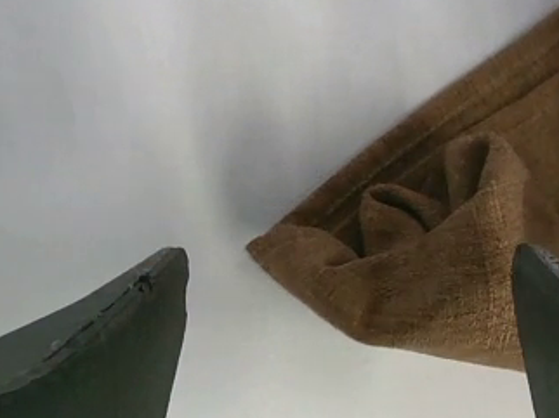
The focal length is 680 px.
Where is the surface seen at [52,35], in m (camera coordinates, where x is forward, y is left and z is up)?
(0.171, 0.055, 0.043)

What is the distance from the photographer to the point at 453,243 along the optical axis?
16.8cm

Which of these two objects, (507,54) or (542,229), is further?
(507,54)

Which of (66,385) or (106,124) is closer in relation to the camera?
(66,385)

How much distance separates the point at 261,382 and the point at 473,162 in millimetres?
89

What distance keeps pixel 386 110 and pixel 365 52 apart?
0.060 feet

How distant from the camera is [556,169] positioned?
22.5 cm

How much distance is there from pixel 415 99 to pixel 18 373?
0.15 metres

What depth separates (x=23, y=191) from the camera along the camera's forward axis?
0.561 feet

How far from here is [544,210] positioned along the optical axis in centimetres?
19.7

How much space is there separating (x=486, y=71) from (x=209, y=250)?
0.10m

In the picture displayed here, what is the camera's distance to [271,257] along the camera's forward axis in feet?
0.61

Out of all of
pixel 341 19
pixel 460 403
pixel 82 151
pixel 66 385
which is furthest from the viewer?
pixel 460 403

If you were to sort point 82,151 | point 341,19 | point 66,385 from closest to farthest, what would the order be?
point 66,385, point 82,151, point 341,19

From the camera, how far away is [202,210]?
0.19 meters

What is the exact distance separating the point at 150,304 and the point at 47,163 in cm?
6.4

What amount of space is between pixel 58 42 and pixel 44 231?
0.152 feet

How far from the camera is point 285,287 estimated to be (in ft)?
0.61

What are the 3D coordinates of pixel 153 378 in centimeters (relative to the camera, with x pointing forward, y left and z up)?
(12.9, 2.3, -3.1)

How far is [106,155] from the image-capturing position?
0.18 m

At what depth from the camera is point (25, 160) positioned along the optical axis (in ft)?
0.56

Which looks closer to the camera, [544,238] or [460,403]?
[544,238]

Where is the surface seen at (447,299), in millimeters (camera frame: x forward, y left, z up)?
(164, -41, -22)
